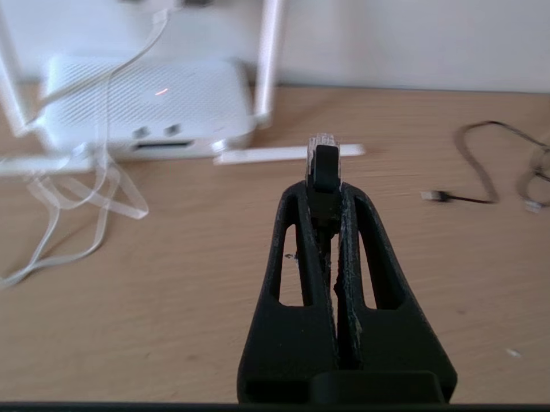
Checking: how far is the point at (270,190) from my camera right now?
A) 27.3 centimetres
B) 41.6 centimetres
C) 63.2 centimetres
B
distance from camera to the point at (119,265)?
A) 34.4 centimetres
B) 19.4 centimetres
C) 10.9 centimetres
A
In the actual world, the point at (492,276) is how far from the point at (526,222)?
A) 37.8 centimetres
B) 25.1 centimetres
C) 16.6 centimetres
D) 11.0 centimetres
D
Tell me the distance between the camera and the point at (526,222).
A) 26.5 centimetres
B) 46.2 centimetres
B
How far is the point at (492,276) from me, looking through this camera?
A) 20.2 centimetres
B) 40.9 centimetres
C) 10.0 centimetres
B
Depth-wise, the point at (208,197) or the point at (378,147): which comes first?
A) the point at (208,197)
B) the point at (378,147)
A
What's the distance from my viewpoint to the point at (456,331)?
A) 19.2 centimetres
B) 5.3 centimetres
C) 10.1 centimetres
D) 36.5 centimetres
D
